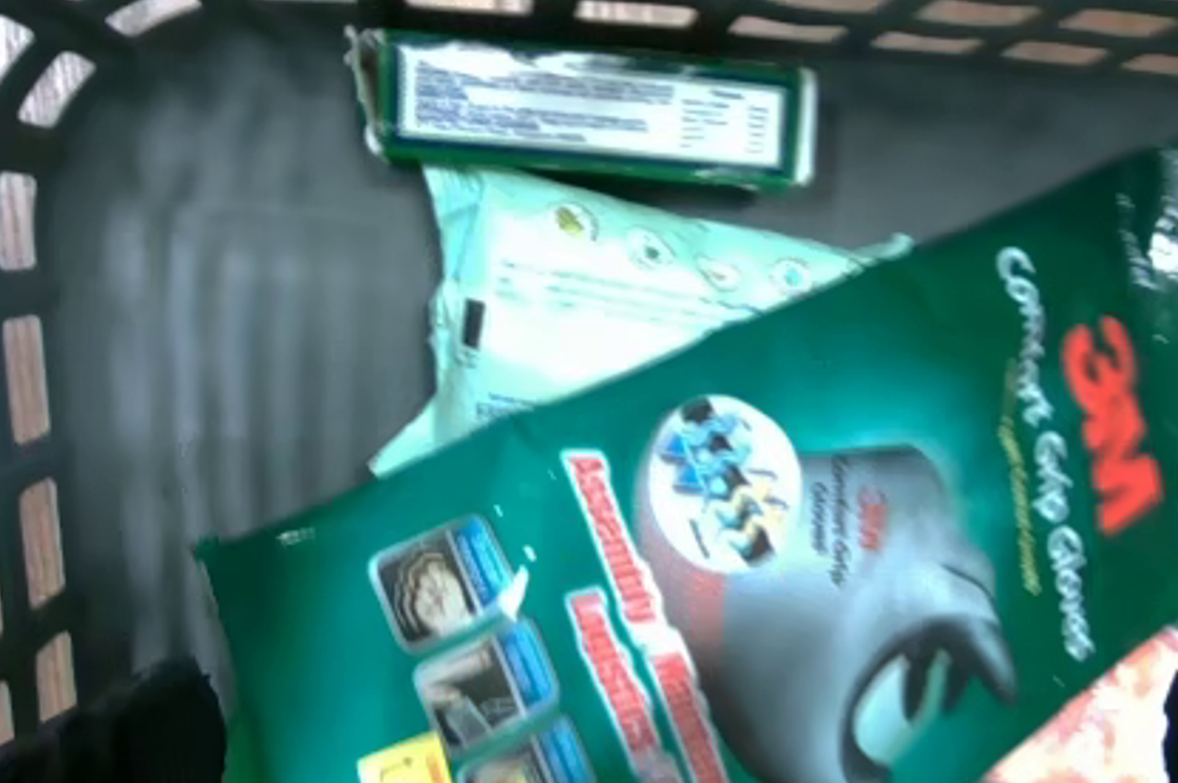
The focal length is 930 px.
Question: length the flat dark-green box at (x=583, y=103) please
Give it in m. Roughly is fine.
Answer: 0.10 m

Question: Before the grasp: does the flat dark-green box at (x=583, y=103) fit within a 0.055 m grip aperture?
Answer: Yes

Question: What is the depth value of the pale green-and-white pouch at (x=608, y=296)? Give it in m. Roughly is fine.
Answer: 0.21 m

